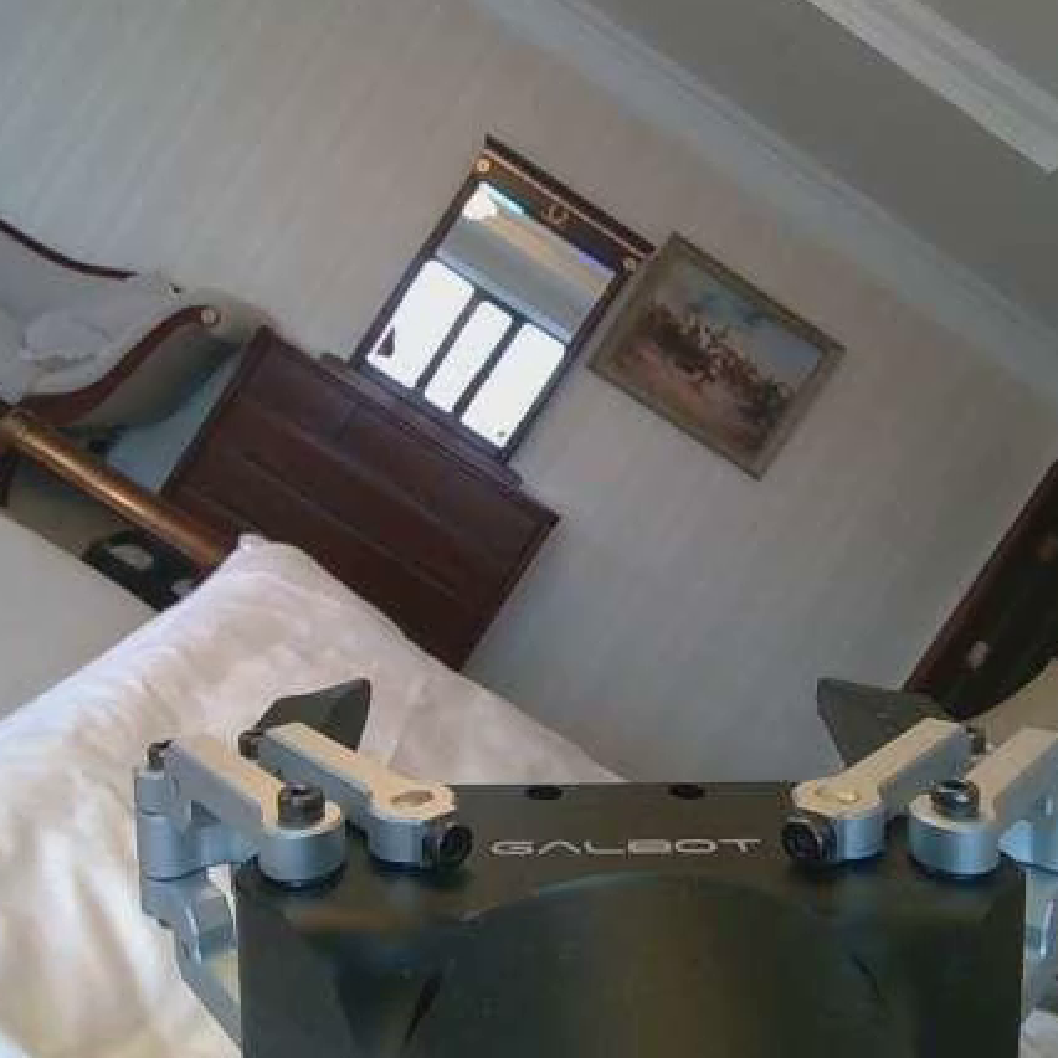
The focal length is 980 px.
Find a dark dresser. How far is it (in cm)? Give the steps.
Position in the image: (309, 460)
Opposite edges: (216, 408), (512, 585)
Size in pixels = √((512 - 216)² + (585 - 408)²) = 345 px
Physical size ≈ 111.3 cm
Distance from the camera = focal length · physical size / size in pixels = 980 · 111.3 / 345 = 316.2 cm
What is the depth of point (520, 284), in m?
3.598
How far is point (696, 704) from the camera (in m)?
3.764
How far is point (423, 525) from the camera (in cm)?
319.5
